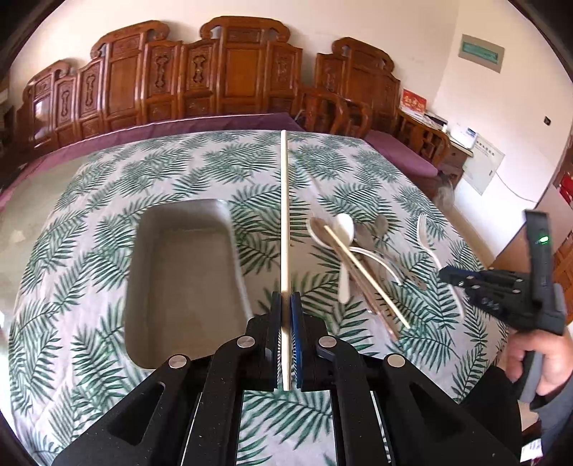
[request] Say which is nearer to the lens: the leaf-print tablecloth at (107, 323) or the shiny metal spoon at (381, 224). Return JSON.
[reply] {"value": "leaf-print tablecloth"}
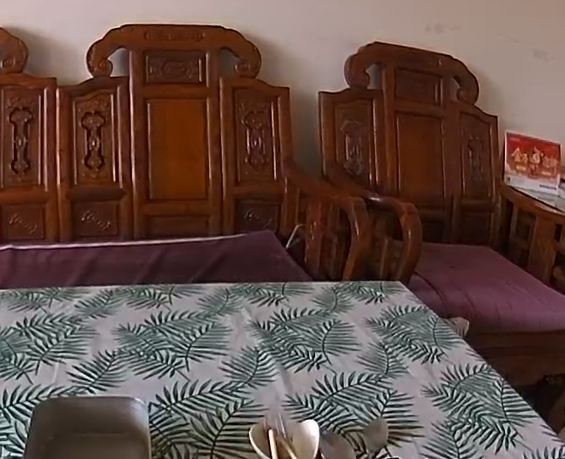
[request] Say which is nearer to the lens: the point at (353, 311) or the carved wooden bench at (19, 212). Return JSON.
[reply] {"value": "point at (353, 311)"}
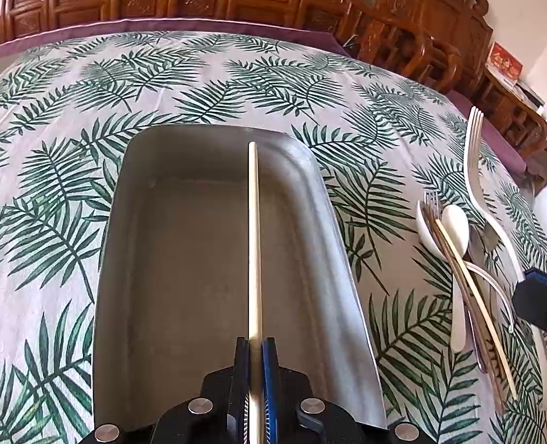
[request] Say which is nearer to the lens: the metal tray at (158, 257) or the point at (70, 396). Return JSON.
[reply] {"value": "point at (70, 396)"}
